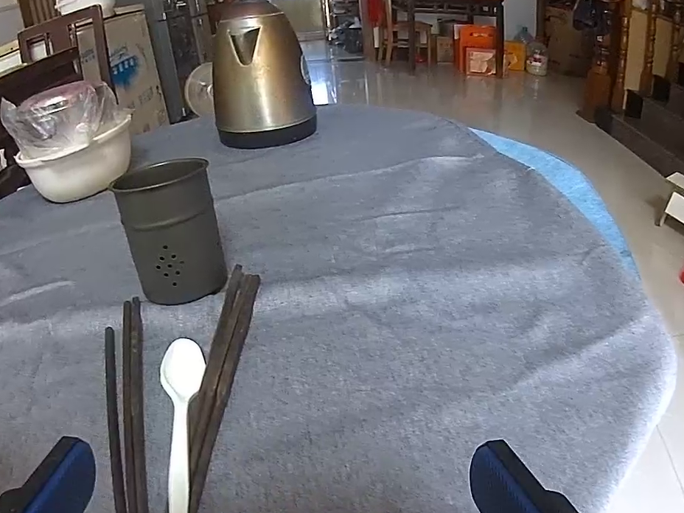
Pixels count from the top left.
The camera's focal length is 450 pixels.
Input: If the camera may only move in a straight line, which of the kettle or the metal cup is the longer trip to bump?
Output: the kettle
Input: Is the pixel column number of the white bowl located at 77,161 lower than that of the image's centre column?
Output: yes
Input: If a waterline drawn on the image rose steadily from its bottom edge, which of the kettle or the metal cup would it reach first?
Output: the metal cup
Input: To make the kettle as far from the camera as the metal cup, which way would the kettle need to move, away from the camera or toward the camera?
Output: toward the camera
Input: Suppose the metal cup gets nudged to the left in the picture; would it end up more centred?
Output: no
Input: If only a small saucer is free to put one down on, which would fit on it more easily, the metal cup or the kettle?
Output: the metal cup
